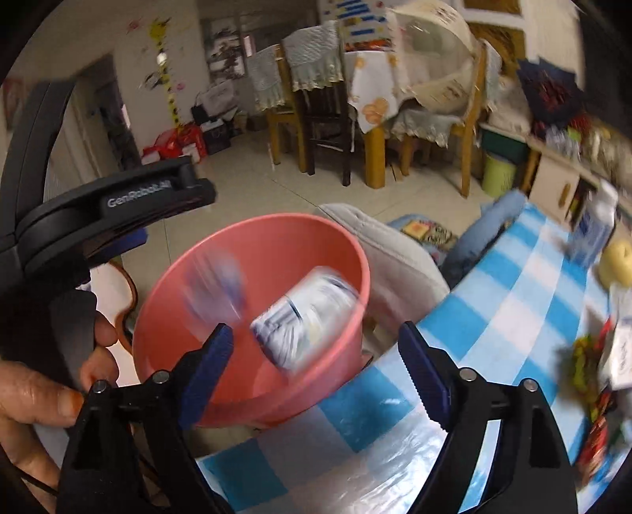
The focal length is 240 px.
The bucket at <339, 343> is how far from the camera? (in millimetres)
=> 133 millimetres.
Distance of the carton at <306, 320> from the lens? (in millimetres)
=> 153 millimetres.
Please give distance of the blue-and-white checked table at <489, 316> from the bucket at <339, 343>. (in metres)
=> 0.169 metres.
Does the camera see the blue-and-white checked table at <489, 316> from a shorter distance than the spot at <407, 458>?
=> No.
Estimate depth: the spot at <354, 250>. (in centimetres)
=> 19.5 centimetres.
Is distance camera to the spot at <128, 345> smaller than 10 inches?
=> No.
